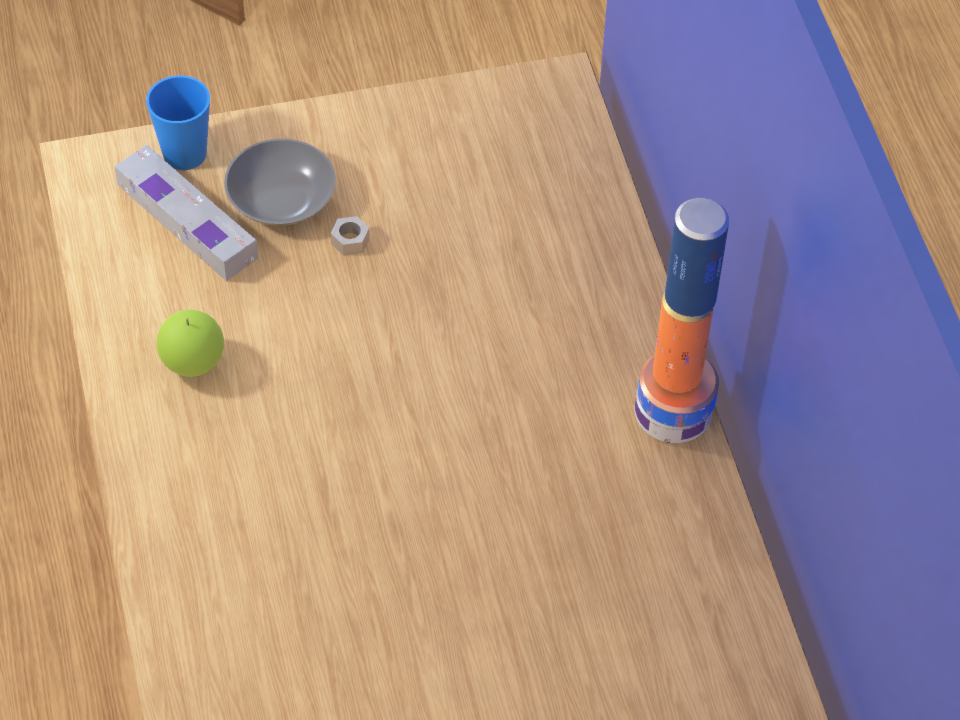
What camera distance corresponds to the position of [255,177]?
279.9 cm

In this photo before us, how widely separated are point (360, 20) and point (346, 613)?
159.4cm

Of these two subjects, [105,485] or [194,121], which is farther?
[194,121]

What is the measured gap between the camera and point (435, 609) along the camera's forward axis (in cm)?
247.5

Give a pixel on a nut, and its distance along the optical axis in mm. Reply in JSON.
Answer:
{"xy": [347, 228], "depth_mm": 2755}

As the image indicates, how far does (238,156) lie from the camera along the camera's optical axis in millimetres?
2785

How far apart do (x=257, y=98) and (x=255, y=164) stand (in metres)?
0.964

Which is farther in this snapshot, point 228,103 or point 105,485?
point 228,103

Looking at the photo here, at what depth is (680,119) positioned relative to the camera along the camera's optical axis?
8.691ft

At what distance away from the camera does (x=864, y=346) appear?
7.079 feet

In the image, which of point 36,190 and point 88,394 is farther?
point 36,190

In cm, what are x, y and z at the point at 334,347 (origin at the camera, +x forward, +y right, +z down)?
(266.7, -16.2, -1.4)

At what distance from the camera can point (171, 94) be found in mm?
2786

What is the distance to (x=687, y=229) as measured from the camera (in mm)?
2341

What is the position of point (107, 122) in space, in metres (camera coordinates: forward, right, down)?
(3.709, -0.575, -0.367)

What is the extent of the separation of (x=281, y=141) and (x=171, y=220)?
0.167 m

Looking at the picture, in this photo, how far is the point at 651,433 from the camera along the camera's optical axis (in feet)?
8.517

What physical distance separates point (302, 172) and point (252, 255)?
0.138 m

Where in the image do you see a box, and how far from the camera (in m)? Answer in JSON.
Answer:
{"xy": [186, 212], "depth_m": 2.731}
